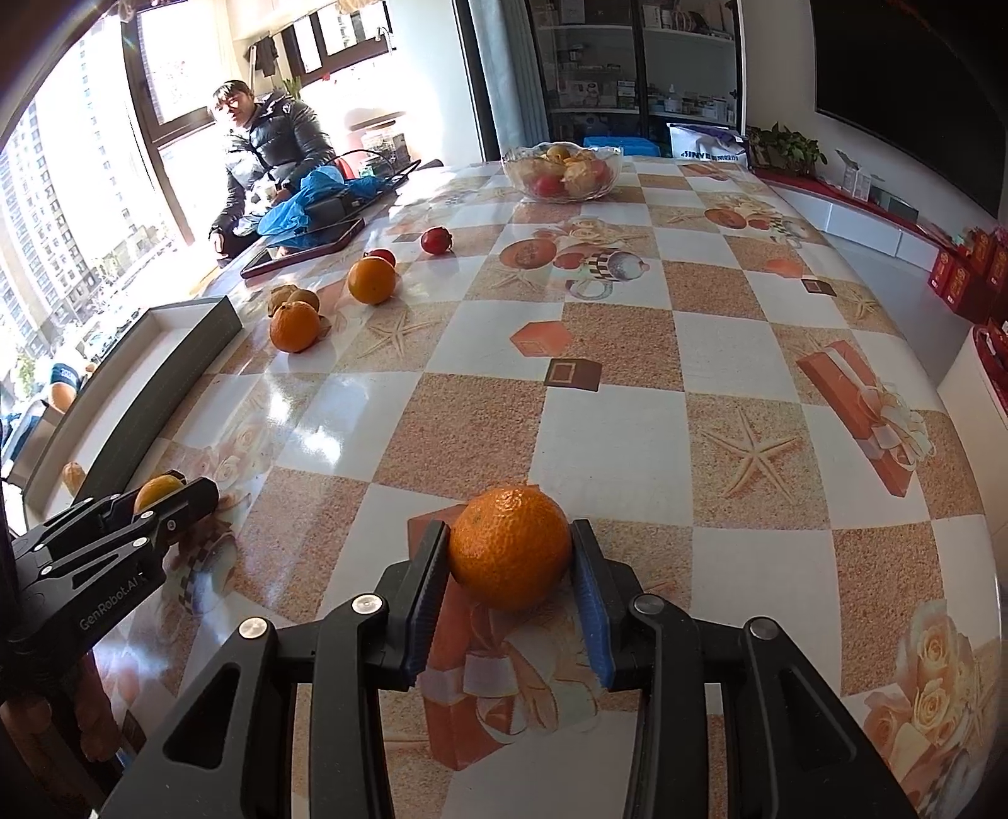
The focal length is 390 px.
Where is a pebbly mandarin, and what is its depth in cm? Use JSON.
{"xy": [509, 547], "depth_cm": 9.8}
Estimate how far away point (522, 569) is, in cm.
9.7
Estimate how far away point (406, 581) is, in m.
0.085
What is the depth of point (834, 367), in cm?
15.4
